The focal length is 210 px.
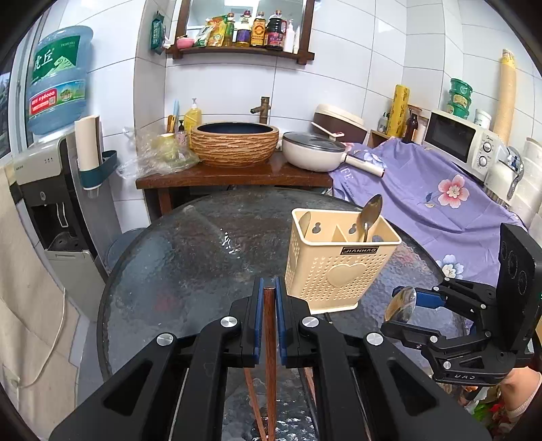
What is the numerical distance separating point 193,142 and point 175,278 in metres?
0.60

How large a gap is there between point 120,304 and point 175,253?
0.519 ft

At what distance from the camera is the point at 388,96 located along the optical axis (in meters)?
1.03

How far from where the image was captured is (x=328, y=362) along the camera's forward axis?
56 millimetres

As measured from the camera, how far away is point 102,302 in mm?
258

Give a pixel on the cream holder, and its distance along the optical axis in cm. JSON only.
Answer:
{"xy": [334, 268], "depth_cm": 24.3}

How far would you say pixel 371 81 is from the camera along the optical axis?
961 millimetres

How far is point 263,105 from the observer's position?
35.86 inches

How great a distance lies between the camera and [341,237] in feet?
0.92

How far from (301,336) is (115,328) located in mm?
324

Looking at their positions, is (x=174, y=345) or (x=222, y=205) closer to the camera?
(x=174, y=345)

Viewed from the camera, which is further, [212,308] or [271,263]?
[271,263]

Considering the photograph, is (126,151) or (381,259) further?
(126,151)

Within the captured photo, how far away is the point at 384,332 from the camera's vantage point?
13.9cm

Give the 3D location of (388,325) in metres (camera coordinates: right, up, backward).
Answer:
(0.097, -0.080, -0.137)

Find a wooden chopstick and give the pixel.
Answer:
(270, 356)

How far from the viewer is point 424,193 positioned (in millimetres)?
750

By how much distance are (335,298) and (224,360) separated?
26.4cm

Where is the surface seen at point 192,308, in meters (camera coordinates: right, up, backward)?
(-0.125, -0.128, -0.297)
